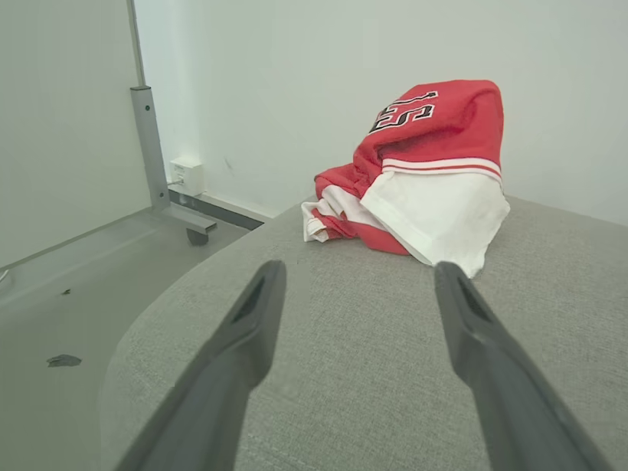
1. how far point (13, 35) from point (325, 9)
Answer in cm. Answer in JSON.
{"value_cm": 56.7}
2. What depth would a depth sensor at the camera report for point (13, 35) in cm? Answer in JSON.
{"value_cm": 68.7}
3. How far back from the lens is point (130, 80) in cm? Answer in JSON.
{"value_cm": 88.5}
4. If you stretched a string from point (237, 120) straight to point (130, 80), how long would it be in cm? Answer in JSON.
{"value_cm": 24.8}
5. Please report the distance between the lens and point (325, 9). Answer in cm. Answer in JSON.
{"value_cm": 74.0}
